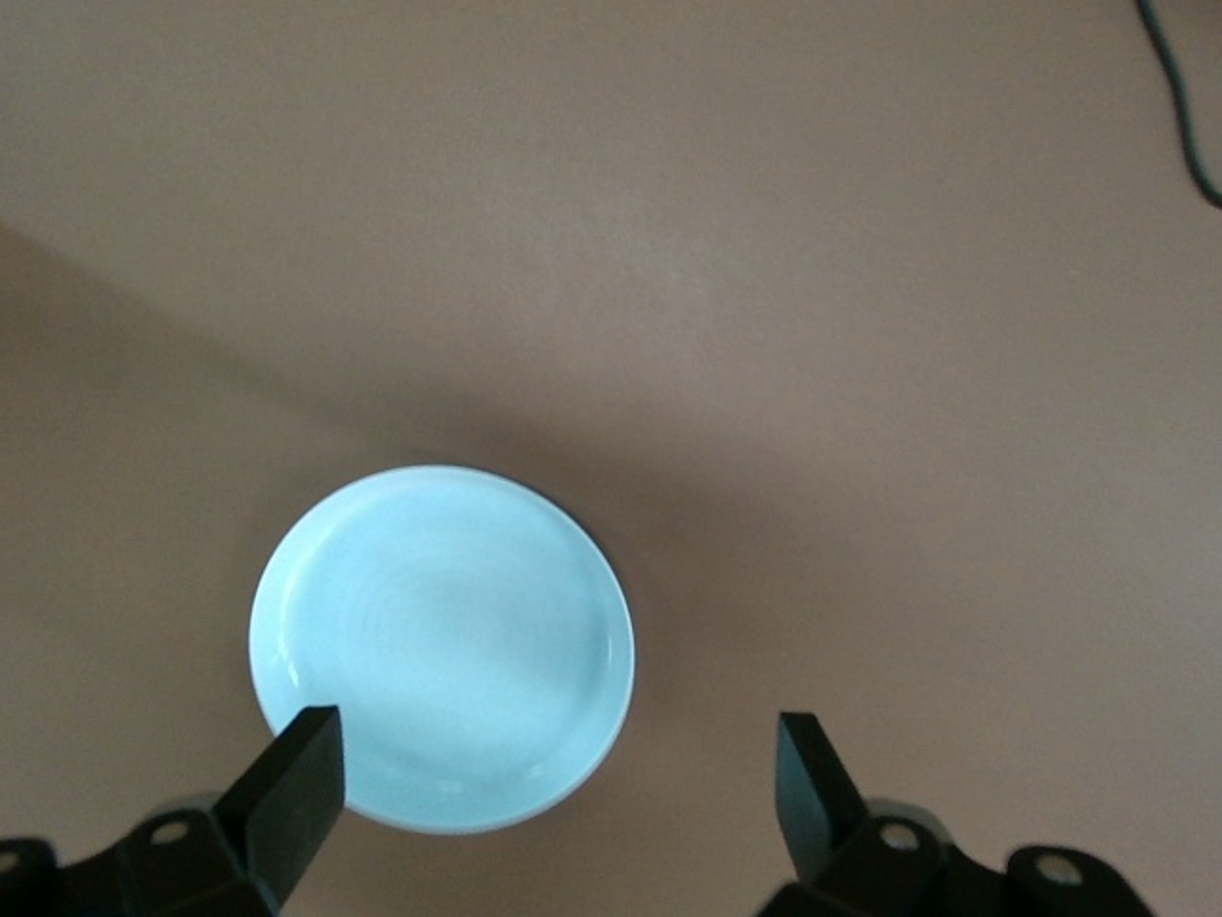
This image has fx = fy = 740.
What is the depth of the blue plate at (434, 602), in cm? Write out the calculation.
True span ≈ 18.7 cm
Edge pixels: (309, 511), (579, 782)
Apparent span = sqrt((579 - 309)^2 + (782 - 511)^2) = 383 px
Depth = focal length * true span / apparent span = 740 * 18.7 / 383 = 36.1 cm
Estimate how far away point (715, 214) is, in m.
0.337
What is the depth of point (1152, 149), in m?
0.330
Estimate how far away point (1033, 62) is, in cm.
32.5
